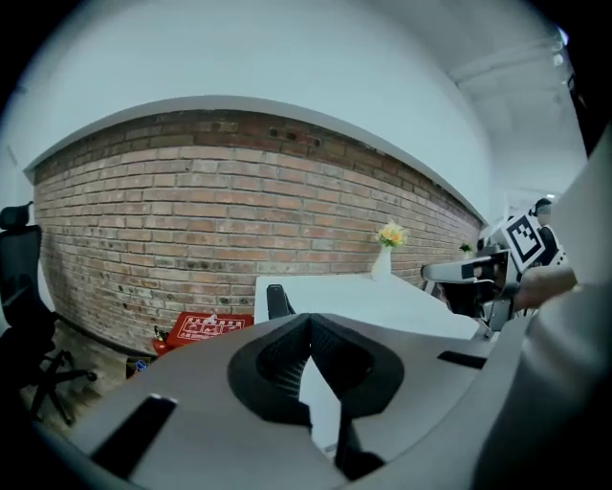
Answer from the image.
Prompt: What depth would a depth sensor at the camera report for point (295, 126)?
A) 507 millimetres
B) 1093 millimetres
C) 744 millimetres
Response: A

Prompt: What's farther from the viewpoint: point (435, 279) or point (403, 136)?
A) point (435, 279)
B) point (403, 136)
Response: B

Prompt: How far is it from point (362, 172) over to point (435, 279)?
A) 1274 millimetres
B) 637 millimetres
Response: B

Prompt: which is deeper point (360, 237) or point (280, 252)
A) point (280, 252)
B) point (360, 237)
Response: B

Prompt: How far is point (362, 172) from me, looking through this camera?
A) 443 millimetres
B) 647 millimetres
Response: B

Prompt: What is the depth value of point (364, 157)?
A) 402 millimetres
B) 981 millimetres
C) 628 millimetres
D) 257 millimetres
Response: C

